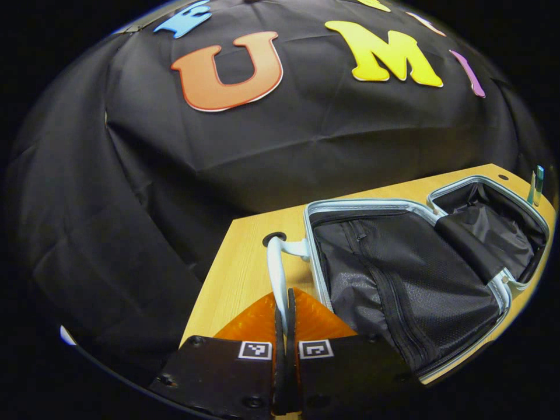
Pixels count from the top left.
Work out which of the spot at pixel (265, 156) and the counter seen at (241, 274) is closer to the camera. The counter seen at (241, 274)
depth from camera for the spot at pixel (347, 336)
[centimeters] 6.3 cm
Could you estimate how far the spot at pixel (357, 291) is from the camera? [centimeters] 16.7 cm
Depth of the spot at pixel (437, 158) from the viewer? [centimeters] 40.3 cm
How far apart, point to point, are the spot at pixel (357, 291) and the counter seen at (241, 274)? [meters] 0.194 m
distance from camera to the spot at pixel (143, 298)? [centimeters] 36.1 cm
